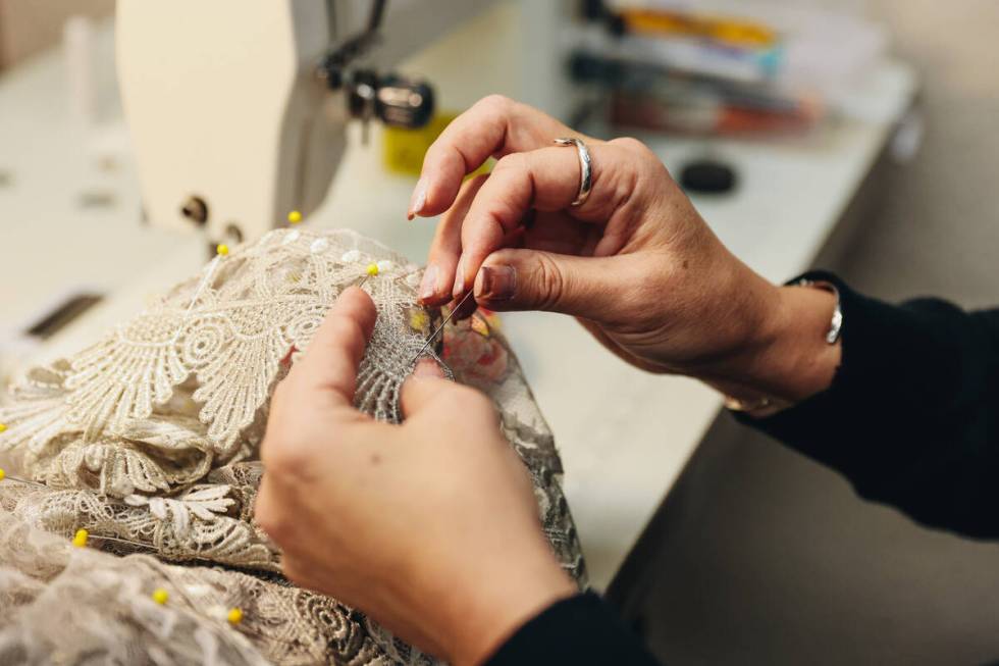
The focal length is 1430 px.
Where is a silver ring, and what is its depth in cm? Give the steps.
Location: (582, 168)
Edge pixels: (574, 138), (586, 199)
Apparent size = √((586 - 574)² + (199 - 138)²) = 62 px
Physical size ≈ 2.0 cm
Distance = focal length × physical size / apparent size = 1430 × 2.0 / 62 = 46.1 cm
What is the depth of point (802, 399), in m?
0.533
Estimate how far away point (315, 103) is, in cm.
55.6
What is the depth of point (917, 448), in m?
0.546
